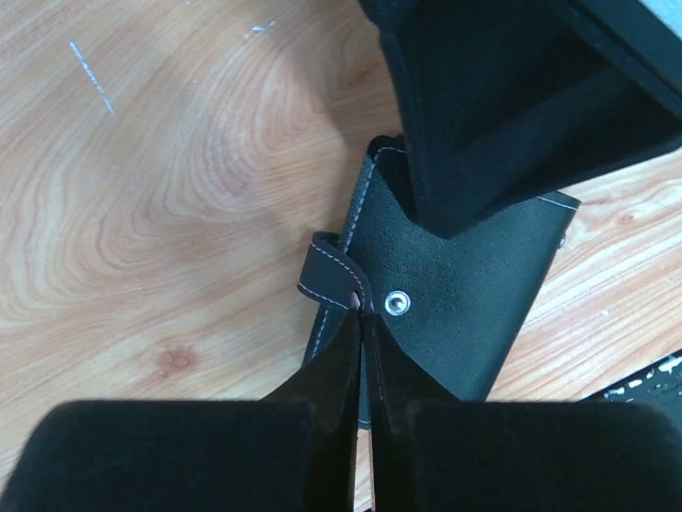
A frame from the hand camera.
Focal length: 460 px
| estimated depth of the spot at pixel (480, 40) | 3.5 inches |
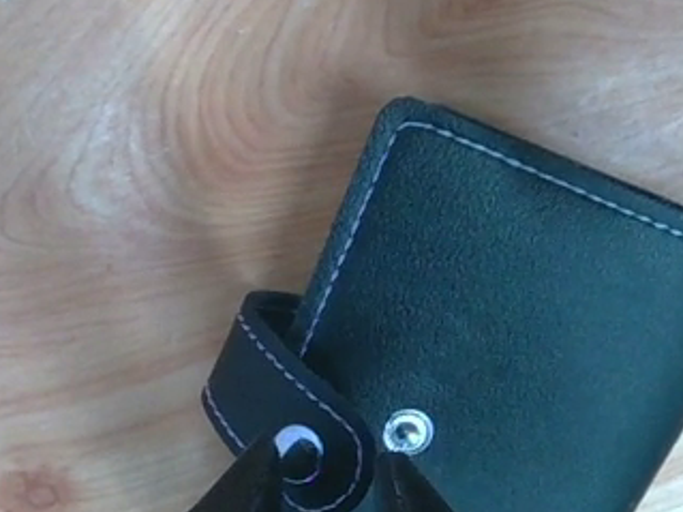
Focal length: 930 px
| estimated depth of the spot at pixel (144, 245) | 6.7 inches |
